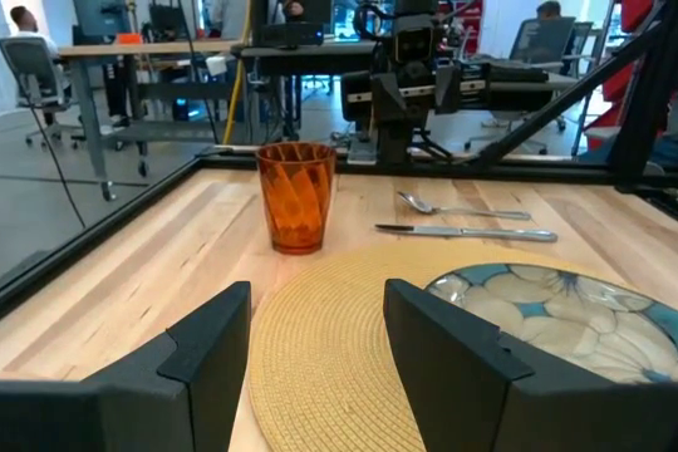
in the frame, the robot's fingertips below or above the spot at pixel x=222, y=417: Above
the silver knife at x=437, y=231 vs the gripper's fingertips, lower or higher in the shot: Higher
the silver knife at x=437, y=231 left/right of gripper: Right
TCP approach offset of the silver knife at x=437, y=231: 38.0 centimetres
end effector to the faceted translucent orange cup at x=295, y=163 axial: 32.2 centimetres
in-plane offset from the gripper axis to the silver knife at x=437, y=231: Right: 18.1 centimetres, down: 12.0 centimetres
